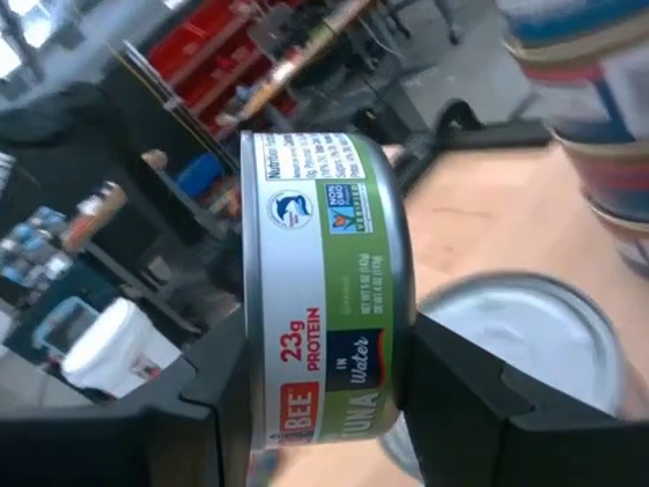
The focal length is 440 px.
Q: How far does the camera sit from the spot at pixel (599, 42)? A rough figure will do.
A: Maybe 13 cm.
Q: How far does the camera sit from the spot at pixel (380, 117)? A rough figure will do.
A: Maybe 227 cm.
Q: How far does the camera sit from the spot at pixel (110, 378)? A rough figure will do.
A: Maybe 205 cm.
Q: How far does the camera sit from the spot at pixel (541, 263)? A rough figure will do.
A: Maybe 25 cm.
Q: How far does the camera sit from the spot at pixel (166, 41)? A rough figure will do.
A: Maybe 382 cm.
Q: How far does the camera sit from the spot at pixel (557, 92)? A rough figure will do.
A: Maybe 16 cm.
